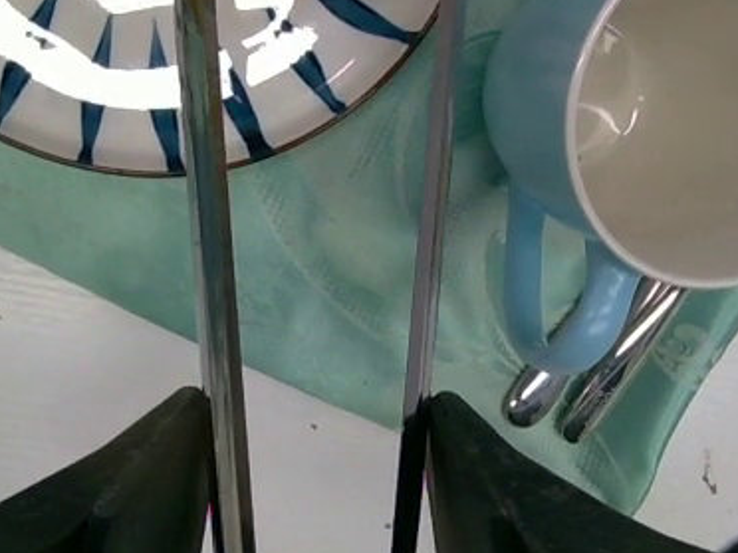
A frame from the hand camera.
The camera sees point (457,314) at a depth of 11.2 inches.
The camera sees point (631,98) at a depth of 10.3 inches.
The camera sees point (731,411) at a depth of 12.5 inches.
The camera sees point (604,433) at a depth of 12.0 inches.
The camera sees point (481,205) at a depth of 10.8 inches.
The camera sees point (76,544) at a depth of 3.0 inches.
